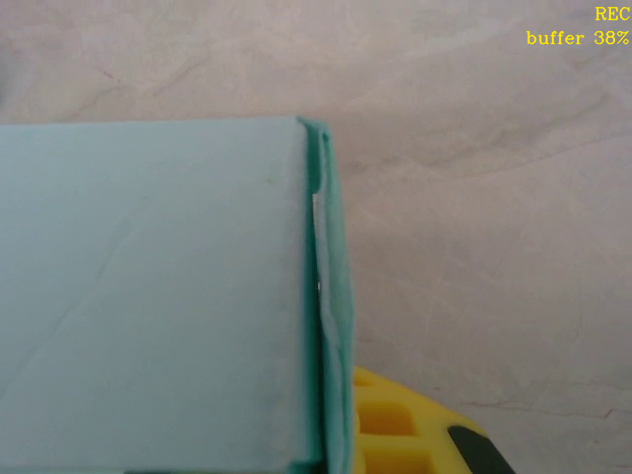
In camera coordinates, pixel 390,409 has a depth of 3 inches.
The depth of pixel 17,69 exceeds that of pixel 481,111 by 3 inches.
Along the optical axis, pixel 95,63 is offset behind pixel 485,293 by 4 inches.
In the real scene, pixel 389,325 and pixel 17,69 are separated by 12 inches, point to point.
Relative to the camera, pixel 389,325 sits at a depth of 6 inches.
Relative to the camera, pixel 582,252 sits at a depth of 6 inches.
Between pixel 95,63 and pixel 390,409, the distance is 11 inches.
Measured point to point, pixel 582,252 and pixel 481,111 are 3 inches apart.
